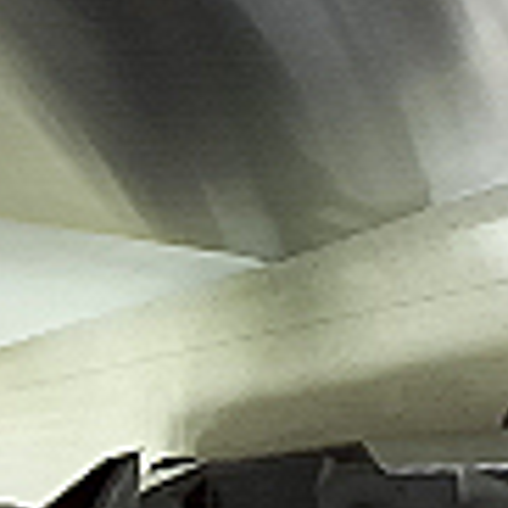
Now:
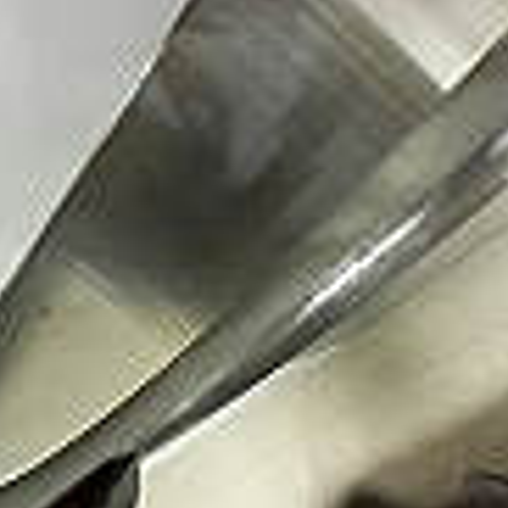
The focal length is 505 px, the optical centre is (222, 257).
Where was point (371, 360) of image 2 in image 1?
[288, 293]
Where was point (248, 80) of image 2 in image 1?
out of view
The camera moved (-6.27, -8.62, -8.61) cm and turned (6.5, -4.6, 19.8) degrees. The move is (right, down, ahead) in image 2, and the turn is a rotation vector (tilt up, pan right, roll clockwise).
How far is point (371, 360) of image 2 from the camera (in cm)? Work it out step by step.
Same point in image 1: (288, 293)
Lens distortion: small
Without the rotation = (288, 293) rotated by (-6.5, 4.6, -19.8) degrees = (349, 319)
Disparity in y = 319 - 360 = -41 px
Pixels from centre = 319 - 257 = 62 px
Depth = (focal length * move down - pixels from centre * move ahead) / disparity = (505 * (-8.62) - 62 * (-8.61)) / (-41) = (-4353.1 - (-533.82)) / (-41) = -3819.28 / (-41) = 93.2 cm
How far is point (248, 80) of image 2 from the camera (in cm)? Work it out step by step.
Same point in image 1: out of view, so can't triangulate
Depth by eye ≈ 17.3 cm
